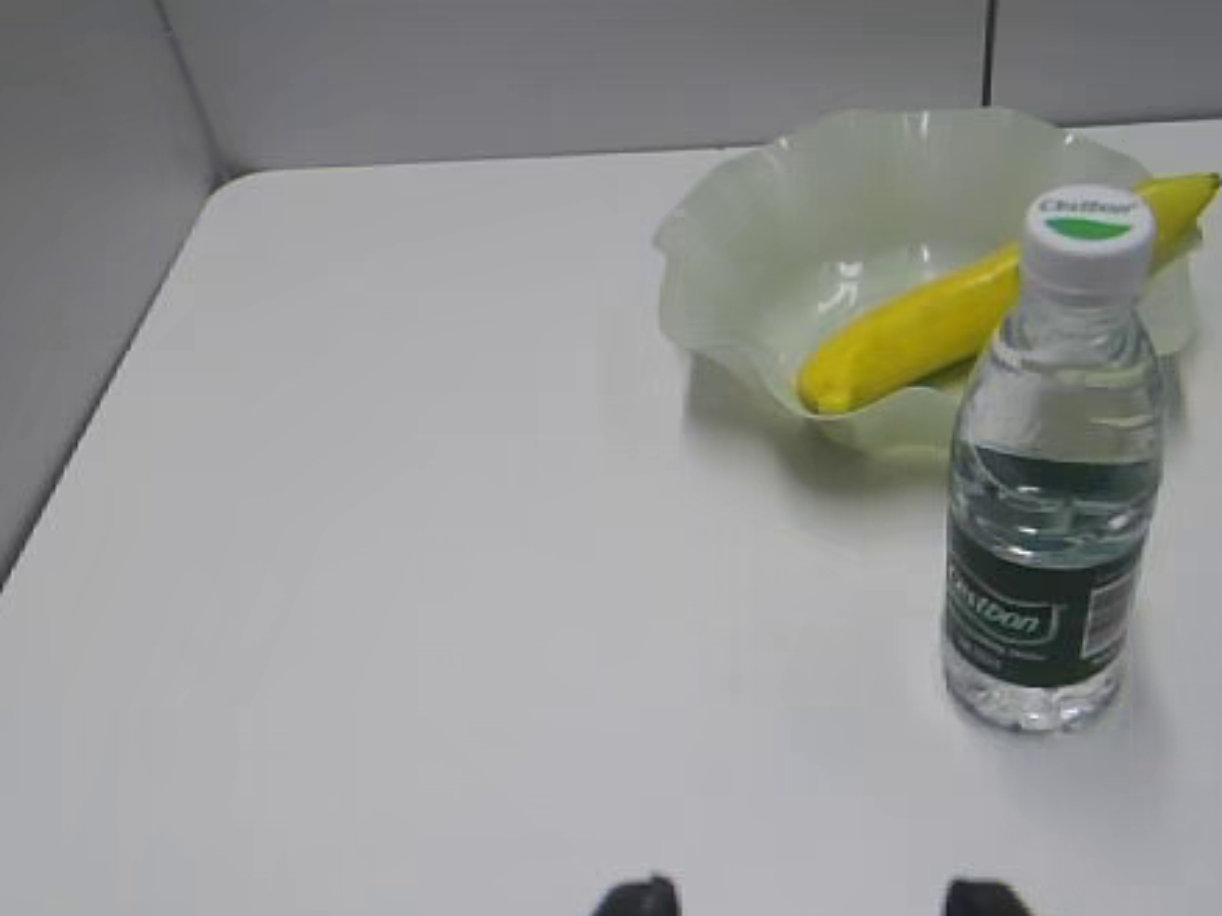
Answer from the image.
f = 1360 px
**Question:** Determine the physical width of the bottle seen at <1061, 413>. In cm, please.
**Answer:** The bottle seen at <1061, 413>: about 5.4 cm.

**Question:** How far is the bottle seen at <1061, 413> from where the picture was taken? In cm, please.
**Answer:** About 34.9 cm from the camera.

